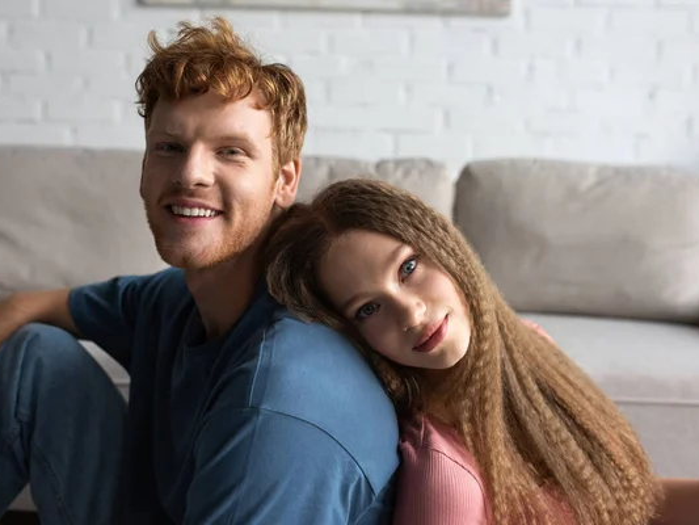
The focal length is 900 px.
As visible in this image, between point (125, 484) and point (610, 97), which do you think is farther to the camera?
point (610, 97)

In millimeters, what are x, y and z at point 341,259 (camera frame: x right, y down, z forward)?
(-9, -4, 1047)

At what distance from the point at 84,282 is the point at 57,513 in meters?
1.07

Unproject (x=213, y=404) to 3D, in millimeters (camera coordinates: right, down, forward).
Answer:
(-152, 159, 999)

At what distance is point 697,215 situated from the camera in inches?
90.9

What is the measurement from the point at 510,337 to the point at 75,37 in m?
2.02

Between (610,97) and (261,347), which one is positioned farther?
(610,97)

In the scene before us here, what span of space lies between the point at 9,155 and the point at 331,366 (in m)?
1.68

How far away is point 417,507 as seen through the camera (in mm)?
953

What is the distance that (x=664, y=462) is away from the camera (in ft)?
5.72

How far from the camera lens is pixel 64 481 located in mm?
1219

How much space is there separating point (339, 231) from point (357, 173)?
1.27m

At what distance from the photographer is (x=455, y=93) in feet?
8.90

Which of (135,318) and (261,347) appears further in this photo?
(135,318)

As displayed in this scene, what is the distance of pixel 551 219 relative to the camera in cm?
228

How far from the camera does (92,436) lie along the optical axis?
1.24 metres

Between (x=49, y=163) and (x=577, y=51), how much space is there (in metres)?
1.56

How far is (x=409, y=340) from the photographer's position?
3.37 ft

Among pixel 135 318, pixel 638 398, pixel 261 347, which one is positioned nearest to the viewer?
pixel 261 347

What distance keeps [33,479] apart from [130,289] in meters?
0.34

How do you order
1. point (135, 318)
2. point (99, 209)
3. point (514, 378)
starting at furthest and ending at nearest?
point (99, 209), point (135, 318), point (514, 378)

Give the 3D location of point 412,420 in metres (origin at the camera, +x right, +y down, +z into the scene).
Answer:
(0.07, 0.19, 1.07)

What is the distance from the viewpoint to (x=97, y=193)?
2254 millimetres
